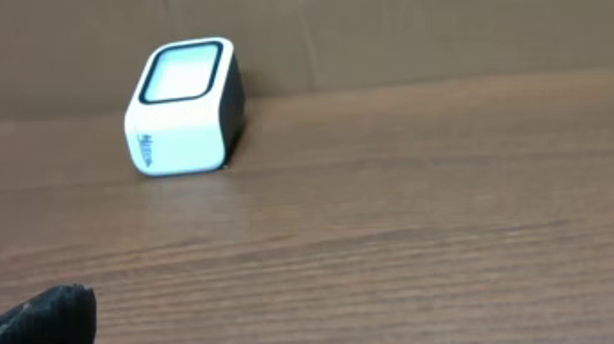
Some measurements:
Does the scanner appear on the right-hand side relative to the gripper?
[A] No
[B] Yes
[A] No
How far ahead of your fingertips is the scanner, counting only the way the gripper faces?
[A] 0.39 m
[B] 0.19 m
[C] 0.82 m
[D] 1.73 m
[A] 0.39 m
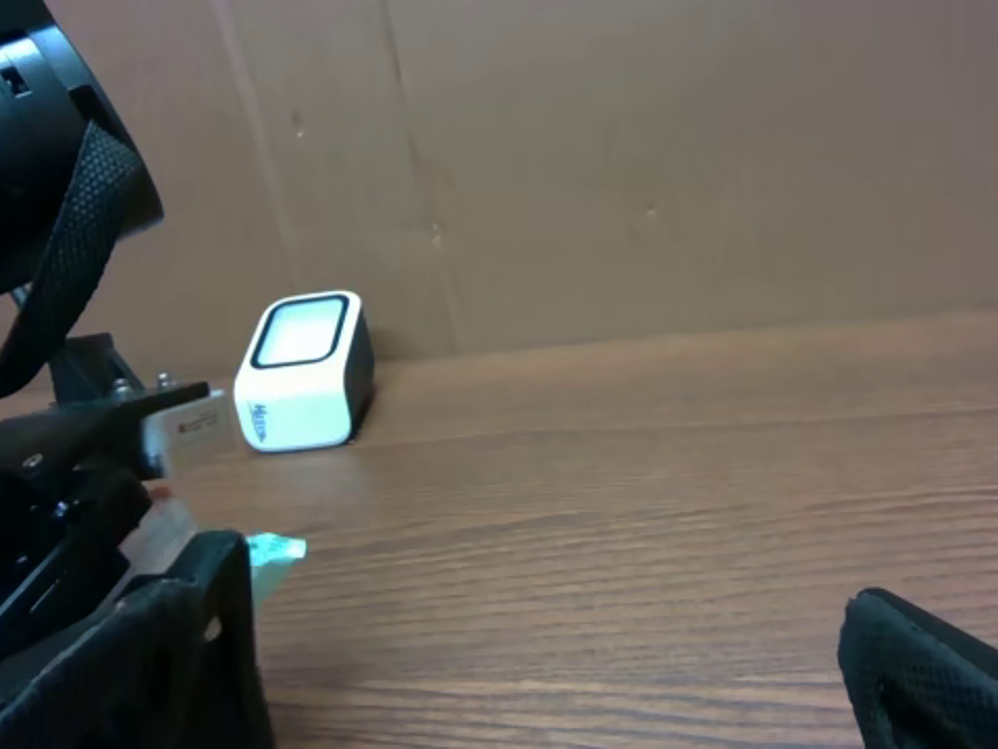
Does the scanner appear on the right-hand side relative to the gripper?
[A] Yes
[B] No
[B] No
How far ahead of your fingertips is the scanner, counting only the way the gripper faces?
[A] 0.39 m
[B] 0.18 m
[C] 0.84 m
[A] 0.39 m
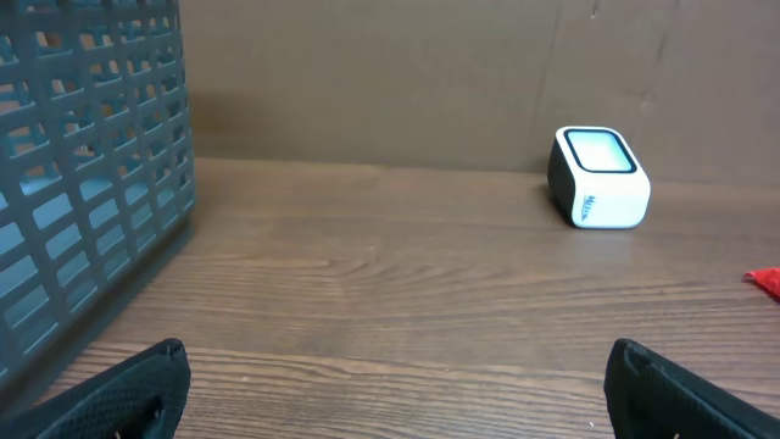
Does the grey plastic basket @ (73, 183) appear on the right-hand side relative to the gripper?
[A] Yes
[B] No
[B] No
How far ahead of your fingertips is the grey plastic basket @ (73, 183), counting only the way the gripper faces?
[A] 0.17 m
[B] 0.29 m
[A] 0.17 m
